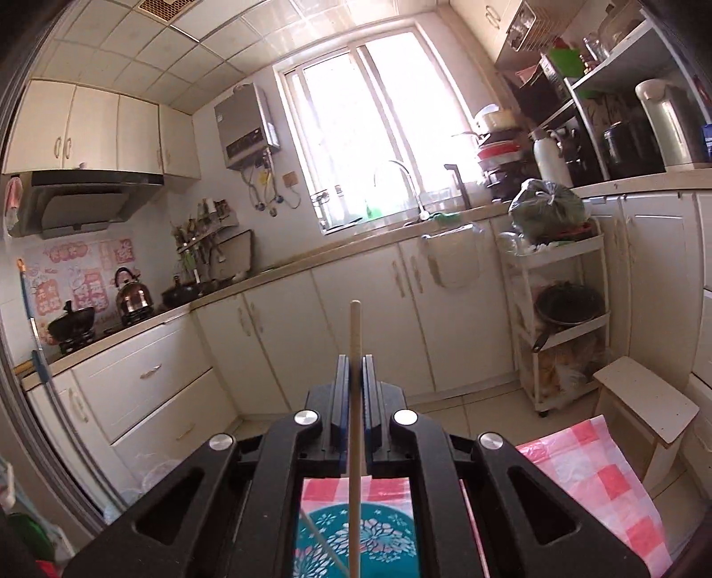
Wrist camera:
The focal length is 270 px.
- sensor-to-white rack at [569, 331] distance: 69.9 centimeters
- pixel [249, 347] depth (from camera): 127.3 centimeters
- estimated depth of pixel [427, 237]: 86.9 centimeters
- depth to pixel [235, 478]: 6.3 centimeters
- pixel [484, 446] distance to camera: 6.6 centimeters
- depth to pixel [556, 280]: 86.1 centimeters
